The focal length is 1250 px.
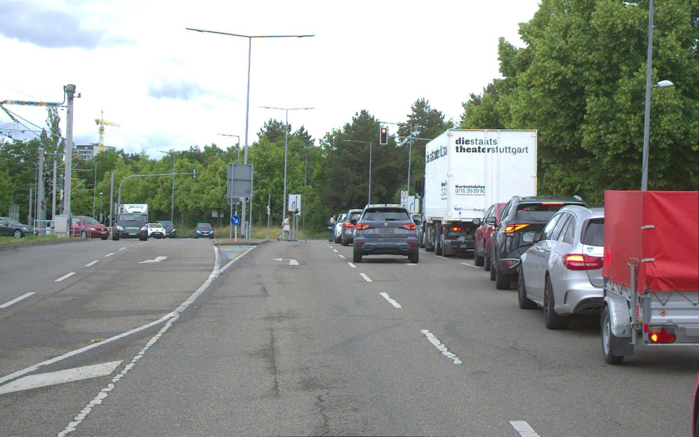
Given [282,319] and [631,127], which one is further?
[631,127]

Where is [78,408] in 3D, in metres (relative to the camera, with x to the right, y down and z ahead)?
(-1.93, 1.39, 8.96)

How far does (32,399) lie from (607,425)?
4.20 metres

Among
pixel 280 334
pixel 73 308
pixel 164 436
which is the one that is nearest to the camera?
pixel 164 436

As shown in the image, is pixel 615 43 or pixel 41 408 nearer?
pixel 41 408

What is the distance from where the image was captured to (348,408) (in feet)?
30.0

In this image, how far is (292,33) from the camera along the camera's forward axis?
69002 mm

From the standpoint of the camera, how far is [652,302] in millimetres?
10677

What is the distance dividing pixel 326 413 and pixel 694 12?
122 ft

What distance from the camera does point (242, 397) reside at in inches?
370

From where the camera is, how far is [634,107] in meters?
42.9

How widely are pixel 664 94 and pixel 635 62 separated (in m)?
2.37

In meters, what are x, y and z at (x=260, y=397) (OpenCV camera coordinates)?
(-0.66, 1.38, 9.46)

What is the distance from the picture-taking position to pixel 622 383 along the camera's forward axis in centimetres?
1054

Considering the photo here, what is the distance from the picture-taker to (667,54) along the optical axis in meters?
43.2

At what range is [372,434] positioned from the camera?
814 cm

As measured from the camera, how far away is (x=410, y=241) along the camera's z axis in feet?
103

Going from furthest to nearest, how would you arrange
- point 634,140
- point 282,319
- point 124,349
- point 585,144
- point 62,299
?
point 585,144, point 634,140, point 62,299, point 282,319, point 124,349

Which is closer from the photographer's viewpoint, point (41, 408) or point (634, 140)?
point (41, 408)

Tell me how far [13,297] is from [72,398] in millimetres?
9419

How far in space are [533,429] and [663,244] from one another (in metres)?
2.92

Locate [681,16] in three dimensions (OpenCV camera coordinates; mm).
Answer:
(11601, -6800, 43290)

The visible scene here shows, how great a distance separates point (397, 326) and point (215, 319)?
2.28 meters
